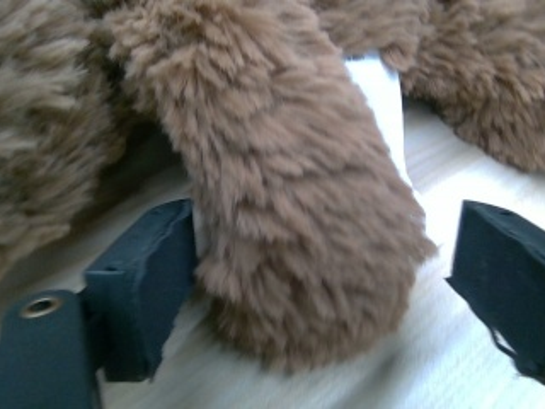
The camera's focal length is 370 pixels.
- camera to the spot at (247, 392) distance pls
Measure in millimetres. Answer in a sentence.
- The z-distance from the camera to the spot at (247, 392) is 104 mm.
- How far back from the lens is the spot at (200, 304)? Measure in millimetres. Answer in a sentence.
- The distance from the camera to the spot at (200, 304) comes out to 95 mm.
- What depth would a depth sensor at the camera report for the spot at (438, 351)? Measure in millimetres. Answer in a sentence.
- The spot at (438, 351) appears at a camera distance of 111 mm.
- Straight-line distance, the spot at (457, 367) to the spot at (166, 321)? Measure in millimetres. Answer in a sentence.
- distance from the spot at (457, 367) to the spot at (166, 321) is roughly 87 mm
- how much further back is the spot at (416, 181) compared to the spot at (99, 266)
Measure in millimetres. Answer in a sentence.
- Subtracting the depth of the spot at (99, 266) from that of the spot at (416, 181) gives 78 mm.
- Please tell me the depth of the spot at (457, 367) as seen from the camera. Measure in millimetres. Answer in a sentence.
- The estimated depth of the spot at (457, 367) from the camera is 108 mm.
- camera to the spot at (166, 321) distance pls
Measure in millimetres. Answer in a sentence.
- By my estimate, the spot at (166, 321) is 85 mm from the camera.
